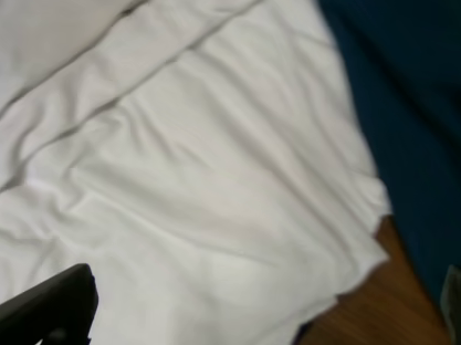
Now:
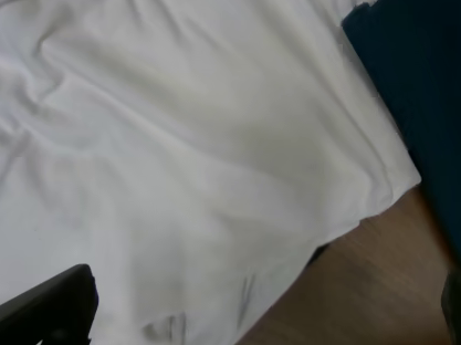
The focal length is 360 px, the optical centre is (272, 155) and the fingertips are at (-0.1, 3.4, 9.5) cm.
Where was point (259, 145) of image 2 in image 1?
[239, 235]
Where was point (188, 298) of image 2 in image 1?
out of view
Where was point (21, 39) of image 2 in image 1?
[56, 167]
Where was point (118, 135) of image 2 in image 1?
[125, 234]
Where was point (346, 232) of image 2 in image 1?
[326, 310]
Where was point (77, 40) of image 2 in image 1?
[96, 165]
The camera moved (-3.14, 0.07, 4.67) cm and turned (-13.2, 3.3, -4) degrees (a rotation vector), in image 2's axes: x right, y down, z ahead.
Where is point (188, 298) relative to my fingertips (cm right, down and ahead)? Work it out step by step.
In image 1: out of view, so can't triangulate
Depth by eye ~ 20.6 cm
Right of the camera = (x - centre x) * depth / focal length = (188 - 272) * 20.6 / 360 = -4.8 cm
Down from the camera = (y - centre y) * depth / focal length = (298 - 155) * 20.6 / 360 = 8.2 cm
Offset = (right, down, depth) - fingertips = (-4.8, 8.2, 20.6) - (-0.1, 3.4, 9.5) = (-4.7, 4.8, 11.1) cm
If I closed now, would that point be between the fingertips? no
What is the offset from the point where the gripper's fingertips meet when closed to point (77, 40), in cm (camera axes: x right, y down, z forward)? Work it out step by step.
In image 1: (96, 165)
Lens distortion: small
Corrected for the turn = (96, 165) rotated by (13.2, -3.3, 4) degrees = (67, 66)
Disparity in y = 66 - 40 = 26 px
Pixels from centre = 66 - 155 = -89 px
Depth = (focal length * move down - pixels from centre * move ahead) / disparity = (360 * 0.07 - (-89) * 4.67) / 26 = (25.2 - (-415.63)) / 26 = 440.83 / 26 = 17.0 cm
Right of the camera = (x - centre x) * depth / focal length = (77 - 272) * 17.0 / 360 = -9.2 cm
Down from the camera = (y - centre y) * depth / focal length = (40 - 155) * 17.0 / 360 = -5.4 cm
Offset = (right, down, depth) - fingertips = (-9.2, -5.4, 17.0) - (-0.1, 3.4, 9.5) = (-9.1, -8.8, 7.5) cm
If I closed now, would that point be between the fingertips? no
